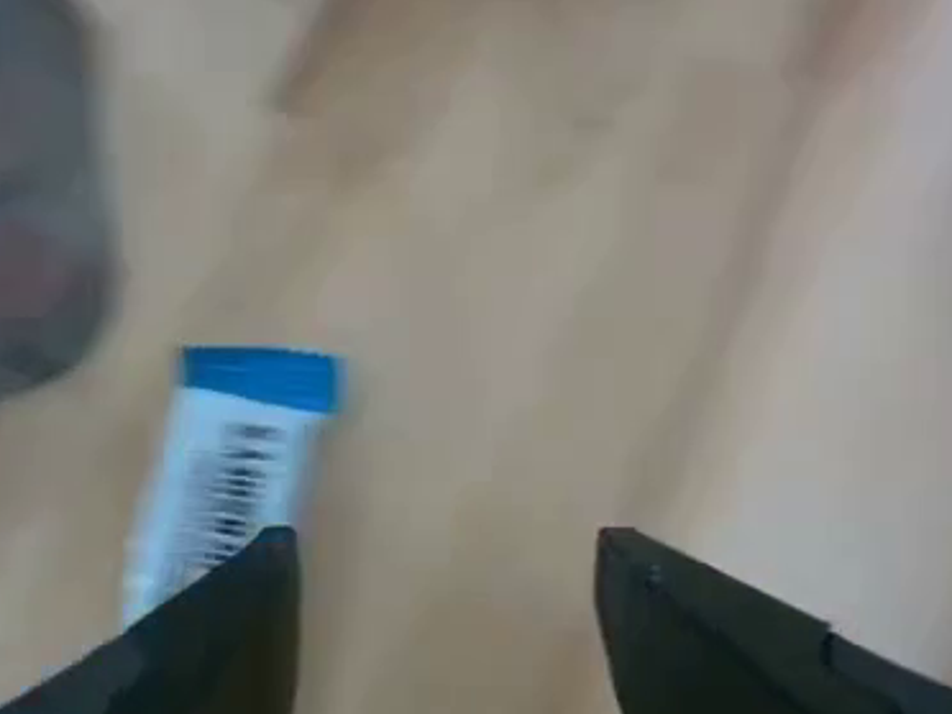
1. Relative to my gripper, is the blue-and-white packet on the left or the right?
left
2. Tell me the along-axis distance from the gripper's tips to the blue-and-white packet. In cm, please.
5.4 cm
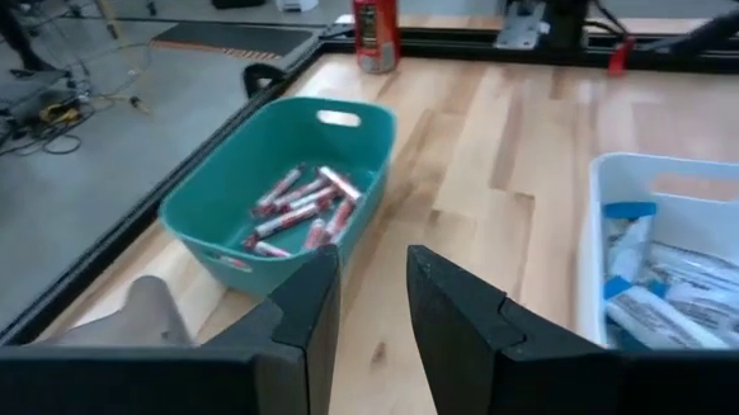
3. Relative to my gripper, is the teal bin at [276, 199] on the left or the right?
left
4. Tell me the along-axis distance from the gripper's tips to the teal bin at [276, 199]. In cm, please.
29.0 cm
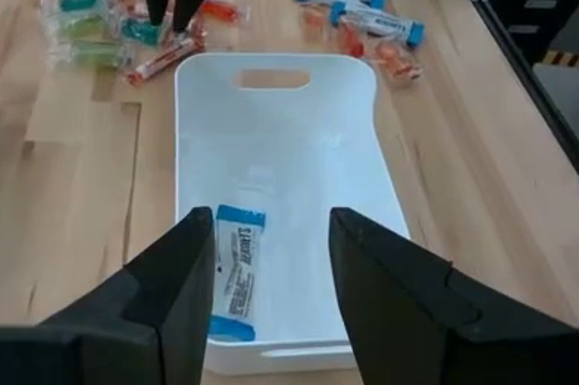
5. Tell me the along-axis distance from the gripper's tips to the single blue-and-white packet at [237, 271]. In cm, please.
15.4 cm
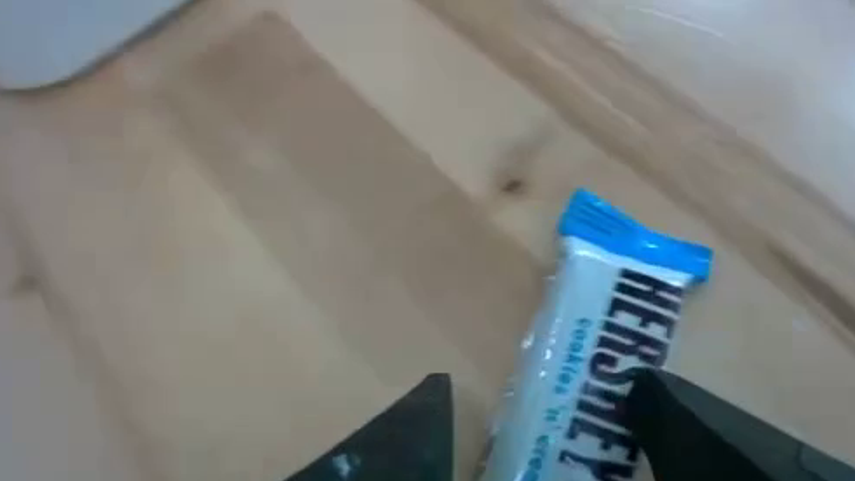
6. Tell me the along-axis distance from the gripper's tips to the blue-and-white packet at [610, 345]. In cm, please.
0.8 cm
